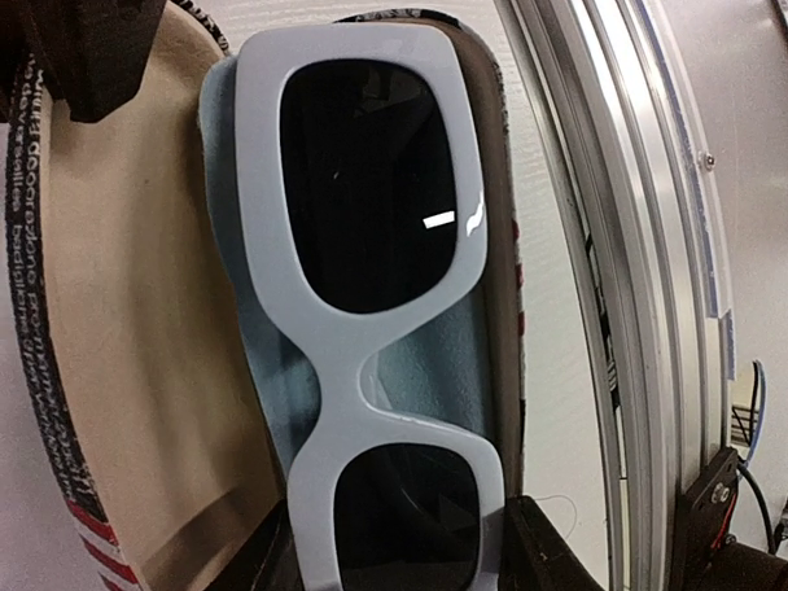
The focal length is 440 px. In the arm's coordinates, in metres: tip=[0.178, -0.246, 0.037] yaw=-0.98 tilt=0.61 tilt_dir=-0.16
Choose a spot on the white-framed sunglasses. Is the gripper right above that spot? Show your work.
White-framed sunglasses: at (357, 367)
Where the gripper would land: (401, 523)
Gap right in the image ≈ -0.014 m
Gap up in the image ≈ 0.040 m
Image right, in the arm's axes = (cos(yaw), sin(yaw)) = (cos(-0.98), sin(-0.98)) = (0.557, -0.830)
Image up, in the arm's axes = (-sin(yaw), cos(yaw)) = (0.830, 0.557)
Move = gap right × image right + gap up × image up = -0.014 × (0.557, -0.830) + 0.040 × (0.830, 0.557) = (0.025, 0.034) m
Target = tip + move = (0.178, -0.246) + (0.025, 0.034) = (0.203, -0.212) m
Length of the move = √(0.025² + 0.034²) = 0.042 m
Lined up (within 0.02 m)? 0.042 ≥ 0.02, so no
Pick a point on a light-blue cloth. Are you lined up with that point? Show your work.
Light-blue cloth: at (449, 367)
Where the gripper would land: (401, 523)
Gap right in the image ≈ 0.005 m
Gap up in the image ≈ 0.039 m
Image right, in the arm's axes = (cos(yaw), sin(yaw)) = (cos(-0.98), sin(-0.98)) = (0.557, -0.830)
Image up, in the arm's axes = (-sin(yaw), cos(yaw)) = (0.830, 0.557)
Move = gap right × image right + gap up × image up = 0.005 × (0.557, -0.830) + 0.039 × (0.830, 0.557) = (0.035, 0.018) m
Target = tip + move = (0.178, -0.246) + (0.035, 0.018) = (0.213, -0.228) m
Length of the move = √(0.035² + 0.018²) = 0.039 m
Lined up (within 0.02 m)? 0.039 ≥ 0.02, so no
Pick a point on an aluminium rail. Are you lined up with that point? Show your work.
Aluminium rail: at (622, 316)
Where the gripper would land: (401, 523)
Gap right in the image ≈ 0.124 m
Gap up in the image ≈ 0.042 m
Image right, in the arm's axes = (cos(yaw), sin(yaw)) = (cos(-0.98), sin(-0.98)) = (0.557, -0.830)
Image up, in the arm's axes = (-sin(yaw), cos(yaw)) = (0.830, 0.557)
Move = gap right × image right + gap up × image up = 0.124 × (0.557, -0.830) + 0.042 × (0.830, 0.557) = (0.104, -0.080) m
Target = tip + move = (0.178, -0.246) + (0.104, -0.080) = (0.282, -0.326) m
Length of the move = √(0.104² + (-0.080)²) = 0.131 m
Lined up (within 0.02 m)? 0.131 ≥ 0.02, so no
